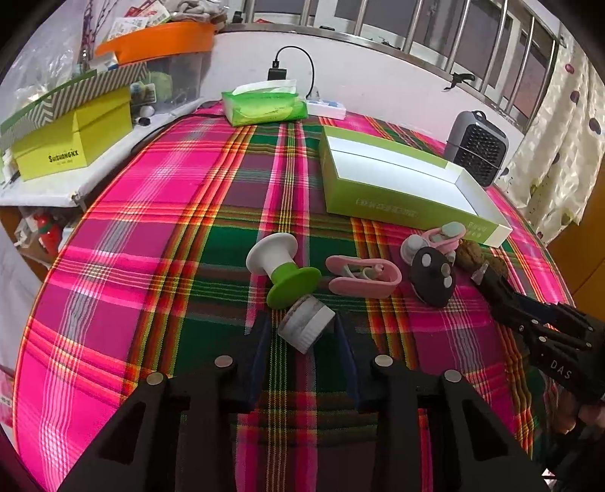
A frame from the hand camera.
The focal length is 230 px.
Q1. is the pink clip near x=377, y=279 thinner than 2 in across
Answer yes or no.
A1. Yes.

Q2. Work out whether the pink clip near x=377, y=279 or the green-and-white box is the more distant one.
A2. The green-and-white box.

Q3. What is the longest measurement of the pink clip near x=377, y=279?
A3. About 1.6 in.

